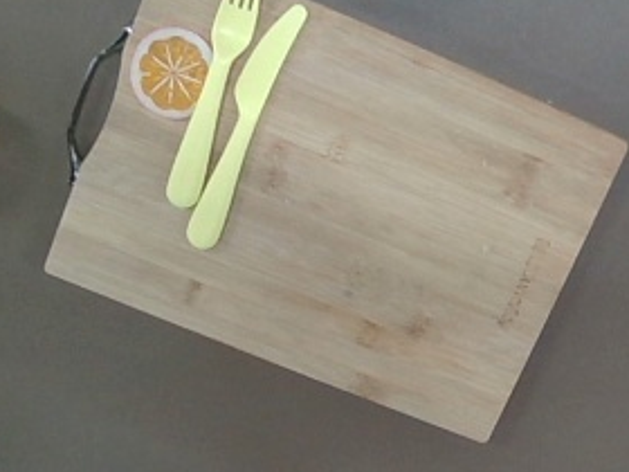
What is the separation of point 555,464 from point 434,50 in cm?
31.3

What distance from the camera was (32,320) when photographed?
0.64m

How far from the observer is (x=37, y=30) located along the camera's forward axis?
59.0cm

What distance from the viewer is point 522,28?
22.07 inches

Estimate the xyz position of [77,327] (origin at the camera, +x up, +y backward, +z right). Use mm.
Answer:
(-62, -636, -161)

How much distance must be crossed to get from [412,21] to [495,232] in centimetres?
15.2

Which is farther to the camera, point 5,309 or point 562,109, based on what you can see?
point 5,309

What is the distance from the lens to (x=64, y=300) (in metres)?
0.63

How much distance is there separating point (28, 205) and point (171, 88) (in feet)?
0.43

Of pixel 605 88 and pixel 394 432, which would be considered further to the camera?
pixel 394 432

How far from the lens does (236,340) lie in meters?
0.62

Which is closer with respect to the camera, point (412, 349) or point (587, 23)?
point (587, 23)

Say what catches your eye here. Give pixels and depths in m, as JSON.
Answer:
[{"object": "wooden cutting board", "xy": [371, 230], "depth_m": 0.589}]

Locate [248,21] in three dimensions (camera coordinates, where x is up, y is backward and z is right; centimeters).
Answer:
(13.7, -55.9, -4.1)

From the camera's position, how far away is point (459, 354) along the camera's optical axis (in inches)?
23.78

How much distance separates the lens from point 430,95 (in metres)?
0.56

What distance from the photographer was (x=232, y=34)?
56.1cm

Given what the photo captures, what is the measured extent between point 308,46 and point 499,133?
13.7 centimetres
